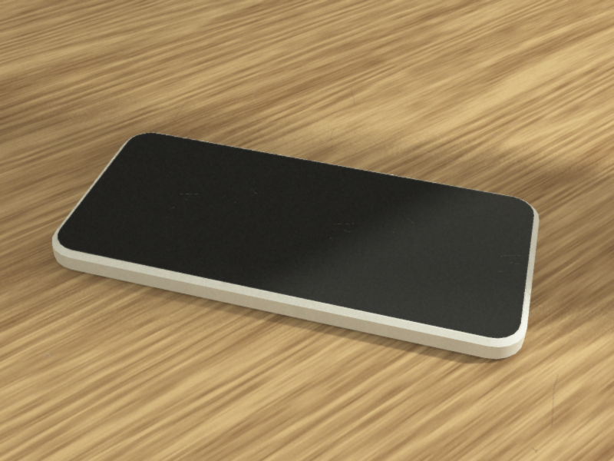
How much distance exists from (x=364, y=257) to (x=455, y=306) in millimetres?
34

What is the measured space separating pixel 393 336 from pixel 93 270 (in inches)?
3.80

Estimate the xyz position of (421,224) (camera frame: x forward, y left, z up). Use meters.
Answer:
(0.294, -0.038, 0.002)

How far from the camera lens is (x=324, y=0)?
44.1cm

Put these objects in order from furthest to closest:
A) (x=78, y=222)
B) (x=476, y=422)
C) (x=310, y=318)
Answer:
(x=78, y=222) > (x=310, y=318) > (x=476, y=422)

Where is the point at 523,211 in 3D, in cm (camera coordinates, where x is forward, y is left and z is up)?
(30.0, -7.3, 0.6)

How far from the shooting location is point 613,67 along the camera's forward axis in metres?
0.396

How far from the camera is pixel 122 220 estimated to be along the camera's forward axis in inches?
11.48

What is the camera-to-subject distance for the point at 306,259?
27.9 centimetres

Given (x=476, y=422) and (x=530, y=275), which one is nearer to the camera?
(x=476, y=422)

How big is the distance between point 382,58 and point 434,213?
0.121 metres

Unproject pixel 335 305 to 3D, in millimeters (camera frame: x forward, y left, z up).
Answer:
(264, -8, -22)

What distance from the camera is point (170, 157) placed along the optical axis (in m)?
0.319

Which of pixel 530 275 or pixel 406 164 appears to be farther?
pixel 406 164

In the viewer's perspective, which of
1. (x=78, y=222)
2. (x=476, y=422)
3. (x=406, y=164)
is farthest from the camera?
(x=406, y=164)

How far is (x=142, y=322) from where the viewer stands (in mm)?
267

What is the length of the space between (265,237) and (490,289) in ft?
0.240

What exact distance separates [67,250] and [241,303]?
59 mm

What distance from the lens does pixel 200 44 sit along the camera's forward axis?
0.402 m

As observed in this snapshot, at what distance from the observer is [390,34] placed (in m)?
0.414

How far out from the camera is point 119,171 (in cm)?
31.2

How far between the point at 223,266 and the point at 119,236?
3.7 centimetres
